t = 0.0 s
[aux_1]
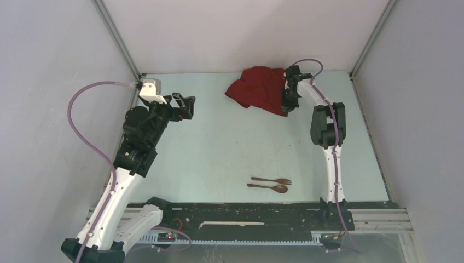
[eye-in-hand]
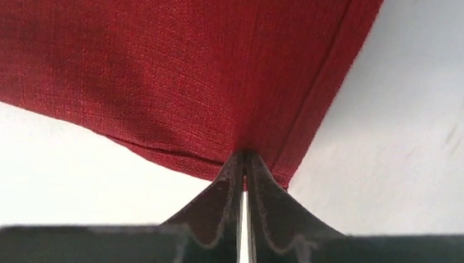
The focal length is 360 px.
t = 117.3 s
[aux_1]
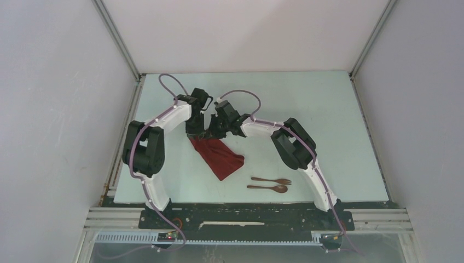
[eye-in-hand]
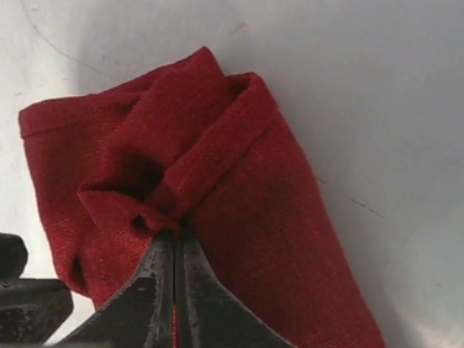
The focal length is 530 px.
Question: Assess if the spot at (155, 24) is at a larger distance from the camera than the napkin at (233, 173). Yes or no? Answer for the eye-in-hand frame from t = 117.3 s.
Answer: yes

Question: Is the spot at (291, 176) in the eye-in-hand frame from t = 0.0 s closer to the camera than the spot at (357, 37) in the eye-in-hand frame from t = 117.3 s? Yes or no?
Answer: no

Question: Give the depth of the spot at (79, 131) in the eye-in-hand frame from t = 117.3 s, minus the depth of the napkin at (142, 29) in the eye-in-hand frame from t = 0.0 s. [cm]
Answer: 2.9 cm

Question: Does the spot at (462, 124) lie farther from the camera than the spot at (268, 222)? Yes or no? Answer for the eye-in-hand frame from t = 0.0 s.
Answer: yes

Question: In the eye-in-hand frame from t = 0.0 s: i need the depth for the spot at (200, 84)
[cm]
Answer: roughly 13.5 cm

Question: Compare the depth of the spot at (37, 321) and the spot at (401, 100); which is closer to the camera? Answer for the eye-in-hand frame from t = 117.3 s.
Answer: the spot at (401, 100)

